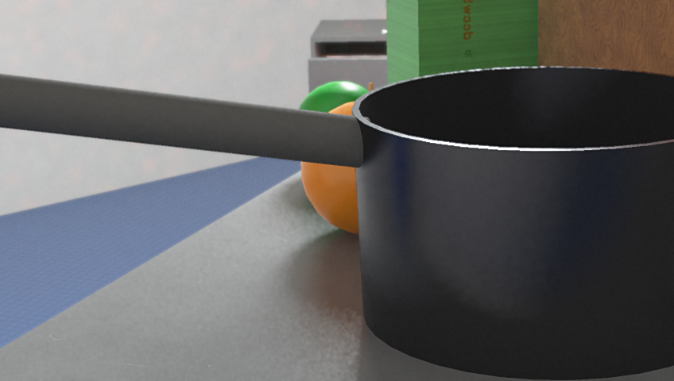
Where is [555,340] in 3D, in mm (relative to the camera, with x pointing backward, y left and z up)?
(-582, -86, -59)

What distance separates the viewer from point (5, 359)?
626 millimetres

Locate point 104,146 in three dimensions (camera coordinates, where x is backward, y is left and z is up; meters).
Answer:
(-4.080, 0.644, 0.122)

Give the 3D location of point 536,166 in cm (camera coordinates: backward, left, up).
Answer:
(-56.2, -7.6, 0.9)

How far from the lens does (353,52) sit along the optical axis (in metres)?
2.264

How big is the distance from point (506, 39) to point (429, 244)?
0.365 metres

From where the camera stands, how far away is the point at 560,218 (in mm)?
567

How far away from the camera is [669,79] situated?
2.260 ft

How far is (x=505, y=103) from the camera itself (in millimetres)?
723

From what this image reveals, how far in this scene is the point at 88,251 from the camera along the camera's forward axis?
3.587m

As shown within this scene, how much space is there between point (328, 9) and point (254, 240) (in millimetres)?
3772

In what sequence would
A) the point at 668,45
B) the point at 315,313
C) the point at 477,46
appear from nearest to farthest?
the point at 315,313 → the point at 668,45 → the point at 477,46

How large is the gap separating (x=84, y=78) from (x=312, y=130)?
346.2 centimetres

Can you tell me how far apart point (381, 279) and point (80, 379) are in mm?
132

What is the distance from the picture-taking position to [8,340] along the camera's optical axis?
9.916 ft

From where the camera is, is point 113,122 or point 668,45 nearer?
point 113,122

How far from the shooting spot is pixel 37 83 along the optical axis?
23.46 inches

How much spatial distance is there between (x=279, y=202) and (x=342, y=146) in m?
0.234

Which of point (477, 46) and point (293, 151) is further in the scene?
point (477, 46)

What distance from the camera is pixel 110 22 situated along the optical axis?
401.7 centimetres

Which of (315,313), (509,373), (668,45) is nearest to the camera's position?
(509,373)

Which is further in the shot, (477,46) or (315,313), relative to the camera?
(477,46)

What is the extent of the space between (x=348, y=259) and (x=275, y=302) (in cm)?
7.0
